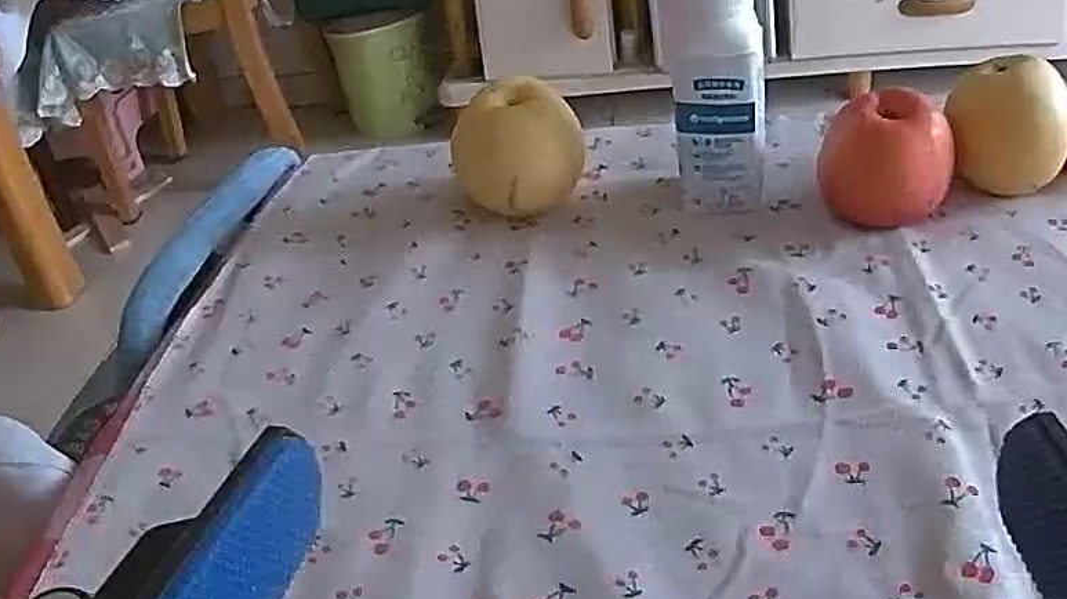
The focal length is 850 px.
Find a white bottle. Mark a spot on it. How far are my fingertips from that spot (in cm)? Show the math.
Where the fingertips would meet: pixel (655, 413), depth ≈ 13.1 cm
White bottle: pixel (711, 29), depth ≈ 43.5 cm
Ahead = object depth - fingertip depth = 43.5 - 13.1 = 30.4 cm
Right of the fingertips ≈ 2.9 cm
Down from the fingertips ≈ -12.0 cm
Straight-line distance = √(ahead² + right² + down²) = √(30.4² + 2.9² + (-12.0)²) = 32.8 cm
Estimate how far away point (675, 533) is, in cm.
29.6
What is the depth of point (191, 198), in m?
1.546
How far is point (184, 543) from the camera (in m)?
0.077
